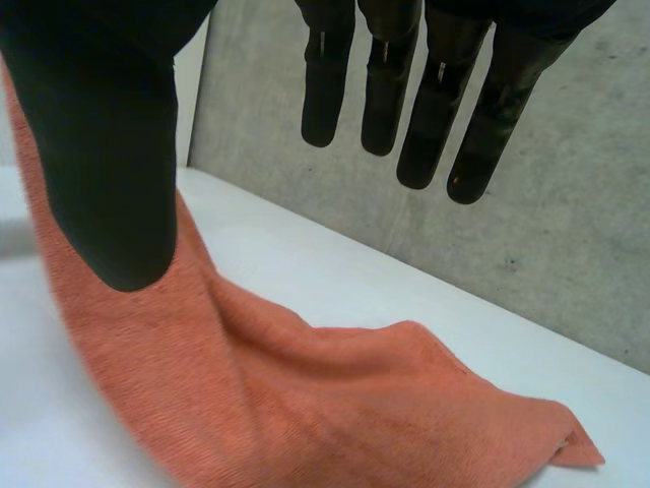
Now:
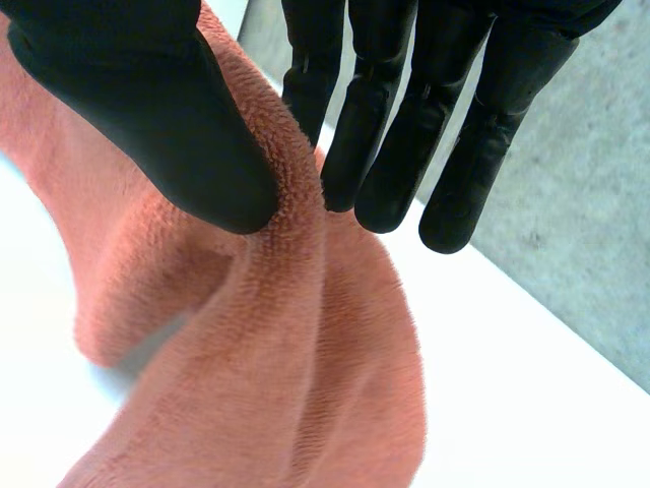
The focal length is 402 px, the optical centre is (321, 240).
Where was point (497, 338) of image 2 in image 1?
[510, 363]
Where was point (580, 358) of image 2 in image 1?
[594, 365]
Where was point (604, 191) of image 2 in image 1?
[555, 204]
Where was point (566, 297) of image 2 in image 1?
[558, 310]
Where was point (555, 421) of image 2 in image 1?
[597, 433]
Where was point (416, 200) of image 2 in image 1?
[391, 257]
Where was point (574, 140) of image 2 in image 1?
[513, 168]
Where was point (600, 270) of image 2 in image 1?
[579, 276]
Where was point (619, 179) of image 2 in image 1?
[563, 191]
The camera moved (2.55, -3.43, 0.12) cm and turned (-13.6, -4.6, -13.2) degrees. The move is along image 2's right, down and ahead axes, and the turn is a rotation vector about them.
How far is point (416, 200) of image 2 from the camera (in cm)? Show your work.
In image 1: (391, 257)
Lens distortion: small
With the camera's turn undone = (391, 257) rotated by (13.6, 4.6, 13.2) degrees = (431, 181)
Shift in y = 181 - 200 = -19 px
Pixels from centre = 181 - 240 = -59 px
Depth = (focal length * move down - pixels from centre * move ahead) / shift = (402 * (-3.43) - (-59) * 0.12) / (-19) = (-1378.86 - (-7.08)) / (-19) = -1371.78 / (-19) = 72.2 cm
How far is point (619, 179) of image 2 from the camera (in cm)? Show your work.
In image 1: (563, 191)
Lens distortion: small
With the camera's turn undone = (563, 191) rotated by (13.6, 4.6, 13.2) degrees = (638, 153)
Shift in y = 153 - 179 = -26 px
Pixels from centre = 153 - 240 = -87 px
Depth = (focal length * move down - pixels from centre * move ahead) / shift = (402 * (-3.43) - (-87) * 0.12) / (-26) = (-1378.86 - (-10.44)) / (-26) = -1368.42 / (-26) = 52.6 cm
